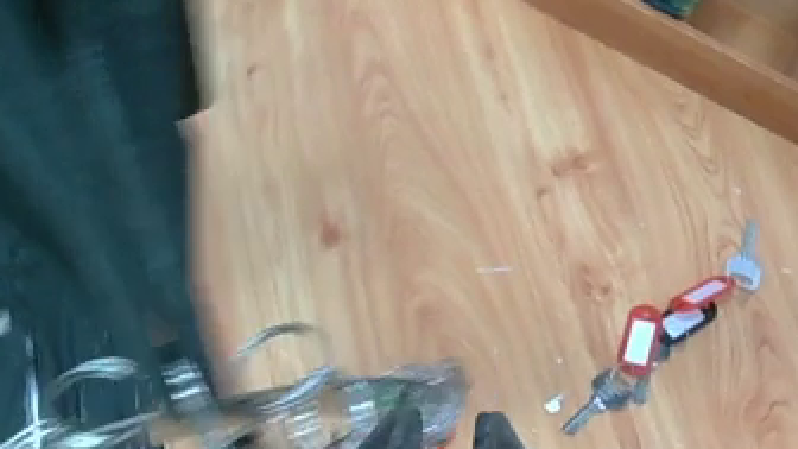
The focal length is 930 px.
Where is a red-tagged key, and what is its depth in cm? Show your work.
Position in the image: (644, 324)
Opposite edges: (633, 377), (647, 305)
Apparent span = sqrt((647 - 633)^2 + (377 - 305)^2) = 73 px
Real span ≈ 4.9 cm
Depth = focal length * real span / apparent span = 930 * 4.9 / 73 = 62.4 cm
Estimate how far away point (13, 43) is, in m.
0.16
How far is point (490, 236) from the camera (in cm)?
59.7
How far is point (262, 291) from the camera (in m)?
0.56
